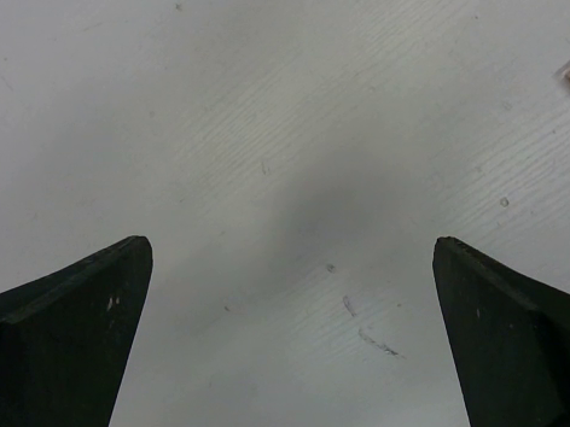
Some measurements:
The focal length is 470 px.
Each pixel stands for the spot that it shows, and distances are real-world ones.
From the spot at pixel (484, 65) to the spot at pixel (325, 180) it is nine centimetres.
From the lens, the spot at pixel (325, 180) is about twenty-four centimetres away.
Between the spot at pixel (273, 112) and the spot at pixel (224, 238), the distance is seven centimetres.
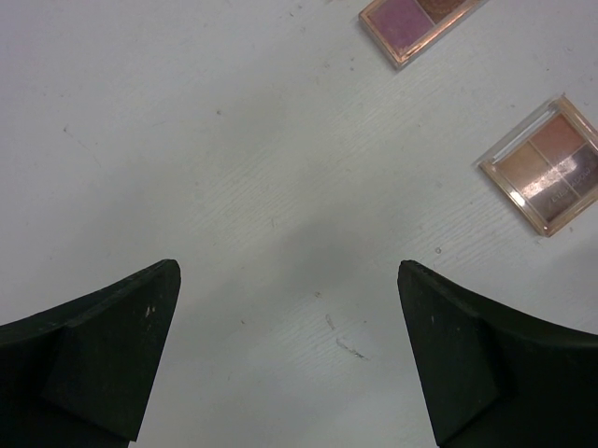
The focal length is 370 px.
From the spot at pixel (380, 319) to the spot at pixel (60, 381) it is twenty-two centimetres.
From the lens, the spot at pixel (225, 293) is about twenty-eight centimetres away.
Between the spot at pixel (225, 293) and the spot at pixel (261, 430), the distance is eleven centimetres.
